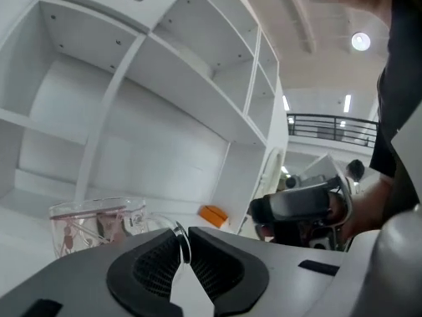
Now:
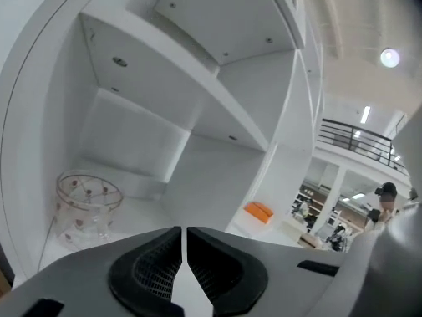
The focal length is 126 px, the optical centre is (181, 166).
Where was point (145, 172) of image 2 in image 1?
[65, 178]
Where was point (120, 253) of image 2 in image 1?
on the gripper
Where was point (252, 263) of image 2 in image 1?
on the gripper
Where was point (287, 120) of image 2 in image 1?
[212, 113]
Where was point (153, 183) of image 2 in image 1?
[70, 187]
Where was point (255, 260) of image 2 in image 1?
on the gripper
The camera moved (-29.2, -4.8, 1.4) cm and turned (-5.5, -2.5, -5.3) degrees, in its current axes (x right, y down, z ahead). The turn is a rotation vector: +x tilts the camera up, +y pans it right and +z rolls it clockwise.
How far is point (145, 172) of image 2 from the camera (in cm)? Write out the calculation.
Match in image 1: (65, 178)
Lens distortion: too large to triangulate
Depth ≈ 35.6 cm
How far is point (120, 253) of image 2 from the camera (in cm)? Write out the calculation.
Match in image 1: it moves with the camera, so can't triangulate
Depth ≈ 6.2 cm
